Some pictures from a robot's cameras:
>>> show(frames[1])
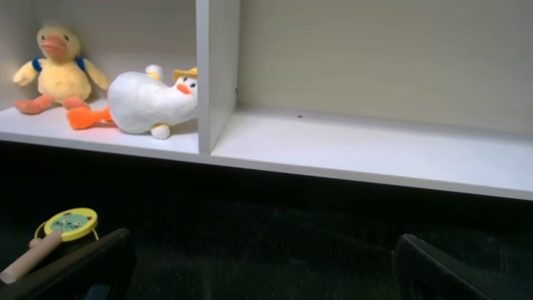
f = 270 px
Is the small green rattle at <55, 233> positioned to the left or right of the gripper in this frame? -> left
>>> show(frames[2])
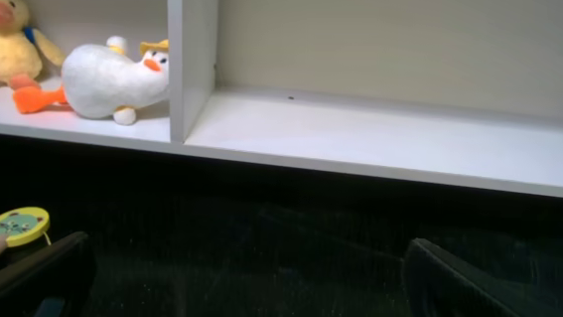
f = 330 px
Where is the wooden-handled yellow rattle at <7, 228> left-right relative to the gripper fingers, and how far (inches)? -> left by 9.1
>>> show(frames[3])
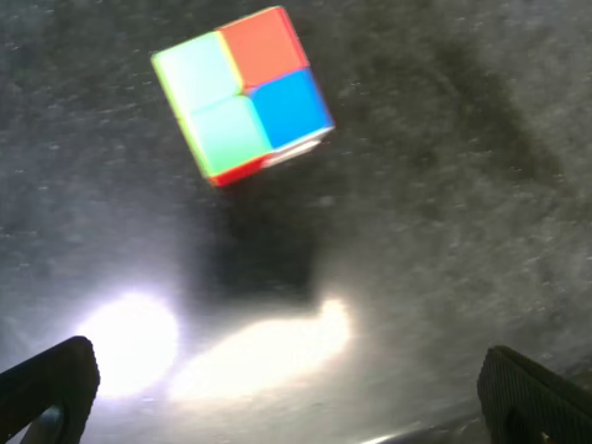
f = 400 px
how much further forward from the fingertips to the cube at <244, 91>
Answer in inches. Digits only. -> 3.3
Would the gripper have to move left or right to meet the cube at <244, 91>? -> left
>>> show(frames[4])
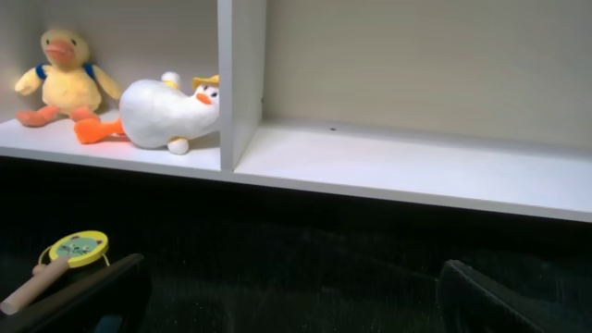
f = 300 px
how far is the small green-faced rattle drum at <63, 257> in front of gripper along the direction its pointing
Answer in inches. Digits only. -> 4.3
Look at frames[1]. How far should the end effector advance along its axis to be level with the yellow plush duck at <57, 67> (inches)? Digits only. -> 11.7
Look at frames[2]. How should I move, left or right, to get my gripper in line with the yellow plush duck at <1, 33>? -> left
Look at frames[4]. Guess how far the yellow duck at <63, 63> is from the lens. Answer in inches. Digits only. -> 14.8
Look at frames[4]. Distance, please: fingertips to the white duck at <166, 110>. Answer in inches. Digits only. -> 10.4
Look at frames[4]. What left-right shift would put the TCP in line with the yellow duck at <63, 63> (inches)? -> left by 12.3
